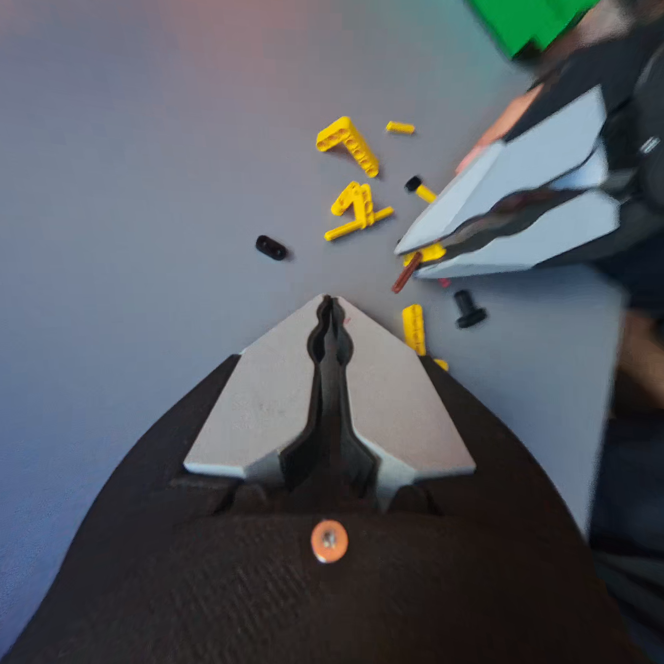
> What's the distance to the surface at (122, 144) from the camera position?
~13.6 cm.
> Compute the depth of the axle at (404, 273) in camera coordinates.
~15.0 cm.
> How far are the surface at (198, 447) and the black link at (270, 247) from each other?
~10.7 cm.
> Work out how far the green bin at (522, 1) is from the yellow assembly at (357, 212).
~33.3 cm.
> Let me check the distance from the black connector at (468, 312) to the axle at (404, 273).
~7.7 cm.
> From the camera's point of view, is the yellow assembly at (357, 212) or the black link at (270, 247) farther away?
The yellow assembly.
> How far away from the viewer does the green bin at (522, 1) sit?
~30.0 cm.
> Roughly how far is the surface at (254, 66) from the surface at (557, 237) in the actual scene?
~19.5 cm.
